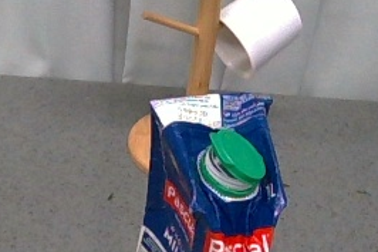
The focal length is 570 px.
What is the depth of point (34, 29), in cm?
68.8
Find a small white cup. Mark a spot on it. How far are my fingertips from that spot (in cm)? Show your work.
Where the fingertips would meet: pixel (177, 240), depth ≈ 10.2 cm
Small white cup: pixel (262, 26), depth ≈ 51.6 cm
Forward = object depth − fingertip depth = 51.6 − 10.2 = 41.4 cm
Right of the fingertips ≈ 11.9 cm
Down from the fingertips ≈ -11.9 cm
Straight-line distance = √(forward² + right² + down²) = √(41.4² + 11.9² + (-11.9)²) = 44.7 cm
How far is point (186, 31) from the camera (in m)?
0.512
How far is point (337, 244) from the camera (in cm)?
50.2
